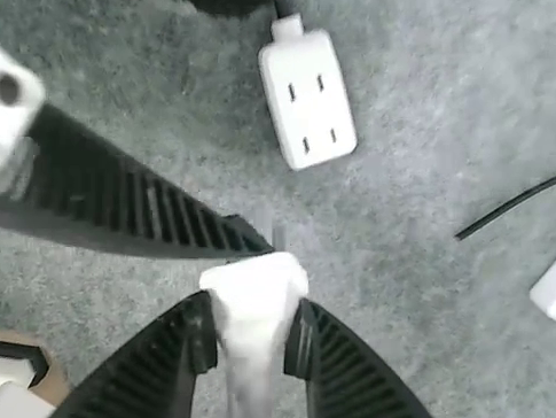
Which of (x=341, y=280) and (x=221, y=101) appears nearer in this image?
(x=221, y=101)

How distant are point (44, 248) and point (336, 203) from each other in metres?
0.134

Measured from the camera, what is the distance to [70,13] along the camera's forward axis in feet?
0.674

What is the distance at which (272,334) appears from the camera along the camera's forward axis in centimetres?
11.3

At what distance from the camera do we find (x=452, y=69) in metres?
0.228

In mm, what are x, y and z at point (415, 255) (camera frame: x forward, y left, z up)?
(254, -68, -23)

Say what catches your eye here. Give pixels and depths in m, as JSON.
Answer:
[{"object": "outlet socket", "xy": [305, 95], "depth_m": 0.206}, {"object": "white plug", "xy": [251, 283], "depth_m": 0.114}]

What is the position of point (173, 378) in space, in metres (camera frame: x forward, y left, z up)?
(0.094, 0.019, -0.031)

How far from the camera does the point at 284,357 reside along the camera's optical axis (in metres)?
0.114

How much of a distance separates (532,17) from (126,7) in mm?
169

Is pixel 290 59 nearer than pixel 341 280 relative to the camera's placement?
Yes

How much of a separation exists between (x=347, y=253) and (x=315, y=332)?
141 mm

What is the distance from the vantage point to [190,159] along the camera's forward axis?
0.228 metres

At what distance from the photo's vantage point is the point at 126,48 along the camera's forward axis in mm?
211

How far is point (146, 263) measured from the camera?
240mm

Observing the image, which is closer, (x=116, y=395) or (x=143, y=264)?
(x=116, y=395)

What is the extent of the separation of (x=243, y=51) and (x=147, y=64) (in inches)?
1.56

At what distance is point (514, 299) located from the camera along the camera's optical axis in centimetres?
26.8
